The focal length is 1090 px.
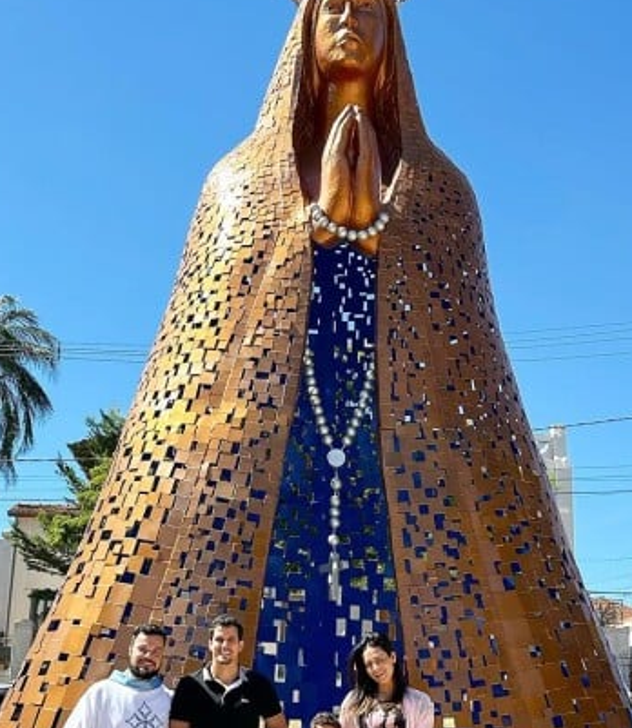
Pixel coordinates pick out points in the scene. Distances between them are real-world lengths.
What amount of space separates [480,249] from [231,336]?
232cm

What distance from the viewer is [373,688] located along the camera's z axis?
16.9 ft

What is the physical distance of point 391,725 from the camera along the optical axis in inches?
197

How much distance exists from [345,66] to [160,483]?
374cm

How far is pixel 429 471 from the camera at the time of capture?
24.7ft

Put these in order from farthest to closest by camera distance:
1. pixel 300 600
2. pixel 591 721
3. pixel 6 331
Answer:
pixel 6 331 > pixel 300 600 > pixel 591 721

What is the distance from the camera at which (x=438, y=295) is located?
8289mm

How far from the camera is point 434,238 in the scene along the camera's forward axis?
8.59m

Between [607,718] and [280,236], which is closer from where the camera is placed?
[607,718]

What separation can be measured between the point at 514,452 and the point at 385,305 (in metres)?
1.44

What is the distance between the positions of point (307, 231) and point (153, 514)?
2.52 m

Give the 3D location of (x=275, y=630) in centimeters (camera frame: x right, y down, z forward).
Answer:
(-29, 190, 769)

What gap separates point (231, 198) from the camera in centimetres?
882

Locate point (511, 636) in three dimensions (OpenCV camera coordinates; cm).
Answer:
(126, 175, 696)

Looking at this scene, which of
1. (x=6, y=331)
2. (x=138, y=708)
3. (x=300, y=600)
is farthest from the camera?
(x=6, y=331)

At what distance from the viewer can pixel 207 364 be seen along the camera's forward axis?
7.98m

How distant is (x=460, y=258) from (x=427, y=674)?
11.0ft

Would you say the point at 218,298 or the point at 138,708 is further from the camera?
the point at 218,298

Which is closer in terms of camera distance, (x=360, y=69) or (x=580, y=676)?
(x=580, y=676)

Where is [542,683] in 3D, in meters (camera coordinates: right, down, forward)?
(1.43, 2.02, 6.82)

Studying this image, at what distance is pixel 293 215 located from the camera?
8.52 metres

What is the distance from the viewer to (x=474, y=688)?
680cm

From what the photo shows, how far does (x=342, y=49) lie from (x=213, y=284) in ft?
7.10
